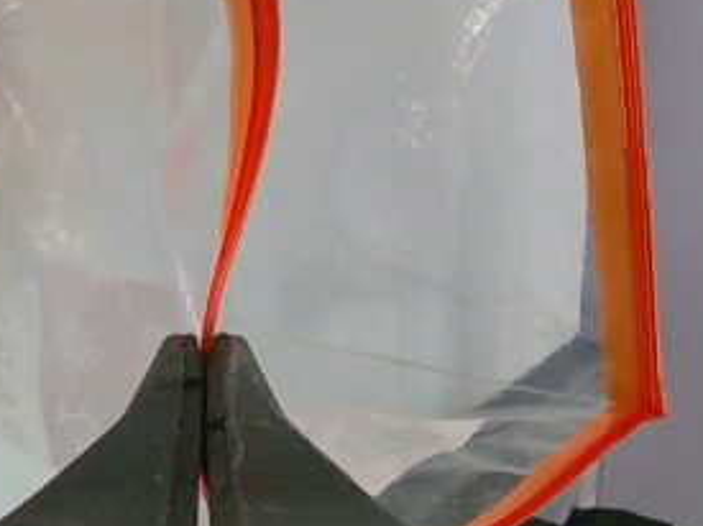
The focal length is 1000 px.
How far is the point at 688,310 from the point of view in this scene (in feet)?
3.033

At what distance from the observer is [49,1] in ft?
1.144

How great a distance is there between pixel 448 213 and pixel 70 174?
0.321 m

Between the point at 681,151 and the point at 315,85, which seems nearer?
the point at 315,85

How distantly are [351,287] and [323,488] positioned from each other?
46.5 cm

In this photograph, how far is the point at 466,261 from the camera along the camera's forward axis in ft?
2.215

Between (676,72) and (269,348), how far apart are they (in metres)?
0.530

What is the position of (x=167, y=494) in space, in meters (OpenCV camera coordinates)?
(-0.016, 0.020, 0.088)

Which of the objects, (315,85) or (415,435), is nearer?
(315,85)

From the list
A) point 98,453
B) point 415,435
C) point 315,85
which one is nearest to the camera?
point 98,453

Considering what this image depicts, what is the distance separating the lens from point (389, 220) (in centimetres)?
58.1

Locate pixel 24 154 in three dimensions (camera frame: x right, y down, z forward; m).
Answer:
(-0.118, -0.039, 0.347)

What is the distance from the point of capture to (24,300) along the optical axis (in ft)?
1.165

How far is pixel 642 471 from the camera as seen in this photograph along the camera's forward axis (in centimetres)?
98.5

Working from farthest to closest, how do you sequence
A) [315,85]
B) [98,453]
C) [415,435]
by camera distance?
[415,435]
[315,85]
[98,453]

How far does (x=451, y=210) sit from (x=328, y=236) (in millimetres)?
138

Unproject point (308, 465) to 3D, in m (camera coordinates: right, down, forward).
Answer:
(-0.004, 0.019, 0.097)

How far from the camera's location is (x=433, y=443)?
0.674m

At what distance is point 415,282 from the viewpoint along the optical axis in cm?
61.6

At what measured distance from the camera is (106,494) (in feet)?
0.283

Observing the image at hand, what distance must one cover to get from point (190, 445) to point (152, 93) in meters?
0.314

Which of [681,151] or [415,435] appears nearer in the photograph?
[415,435]

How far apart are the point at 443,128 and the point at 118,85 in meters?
0.278
